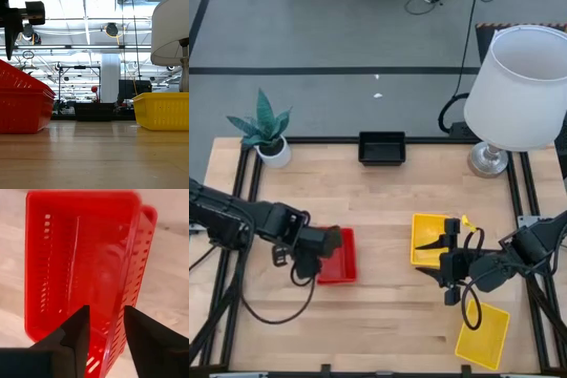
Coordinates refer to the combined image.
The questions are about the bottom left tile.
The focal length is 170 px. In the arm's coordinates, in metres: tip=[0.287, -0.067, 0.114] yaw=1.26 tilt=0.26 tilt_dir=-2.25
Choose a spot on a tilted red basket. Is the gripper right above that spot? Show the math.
Tilted red basket: pixel (80, 262)
Going straight down, the gripper lands at: (123, 277)
Gap right in the image ~ -0.053 m
Gap up in the image ~ 0.019 m
Image right, in the arm's axes = (cos(yaw), sin(yaw)) = (cos(1.26), sin(1.26)) = (0.306, 0.952)
Image up, in the arm's axes = (-sin(yaw), cos(yaw)) = (-0.952, 0.306)
Move = gap right * image right + gap up * image up = -0.053 * (0.306, 0.952) + 0.019 * (-0.952, 0.306) = (-0.034, -0.045) m
Target = tip + move = (0.287, -0.067) + (-0.034, -0.045) = (0.253, -0.112) m
Distance to move = sqrt((-0.034)**2 + (-0.045)**2) = 0.056 m
Lined up (within 0.02 m)? 0.056 >= 0.02, so no
